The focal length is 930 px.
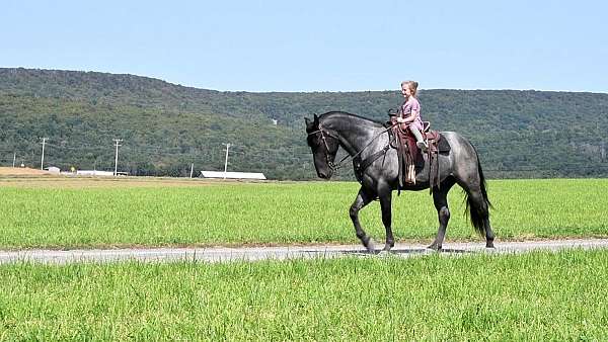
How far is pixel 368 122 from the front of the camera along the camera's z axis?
16.1 m

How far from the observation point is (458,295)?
956 centimetres

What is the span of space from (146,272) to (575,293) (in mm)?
4945

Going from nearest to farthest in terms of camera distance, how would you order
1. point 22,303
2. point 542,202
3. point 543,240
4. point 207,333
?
point 207,333, point 22,303, point 543,240, point 542,202

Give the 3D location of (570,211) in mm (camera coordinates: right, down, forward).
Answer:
(8901, 1373, 31062)

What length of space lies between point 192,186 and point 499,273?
59.6 meters

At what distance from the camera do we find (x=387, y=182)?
1565cm

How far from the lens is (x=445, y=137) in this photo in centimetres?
1675

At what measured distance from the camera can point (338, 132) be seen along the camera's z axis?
628 inches

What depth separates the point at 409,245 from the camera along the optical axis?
19.1m

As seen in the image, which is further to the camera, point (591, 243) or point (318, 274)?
point (591, 243)

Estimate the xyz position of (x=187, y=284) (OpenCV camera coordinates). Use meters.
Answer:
(-1.25, 1.23, 9.99)

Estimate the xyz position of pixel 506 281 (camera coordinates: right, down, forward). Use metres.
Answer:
(2.32, 1.28, 10.67)

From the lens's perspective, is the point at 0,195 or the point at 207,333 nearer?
the point at 207,333

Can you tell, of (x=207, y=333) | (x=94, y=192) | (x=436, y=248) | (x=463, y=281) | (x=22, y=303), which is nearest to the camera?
(x=207, y=333)

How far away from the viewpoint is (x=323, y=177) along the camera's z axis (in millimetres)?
16000

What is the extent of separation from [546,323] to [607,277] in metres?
3.44

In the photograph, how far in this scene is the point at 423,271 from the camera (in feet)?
38.8

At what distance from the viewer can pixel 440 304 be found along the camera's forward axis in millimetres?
8914

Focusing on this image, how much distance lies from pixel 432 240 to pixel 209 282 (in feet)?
35.6

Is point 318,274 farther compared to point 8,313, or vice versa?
point 318,274

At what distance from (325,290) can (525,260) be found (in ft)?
14.1

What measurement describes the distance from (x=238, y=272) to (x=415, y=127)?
568 cm
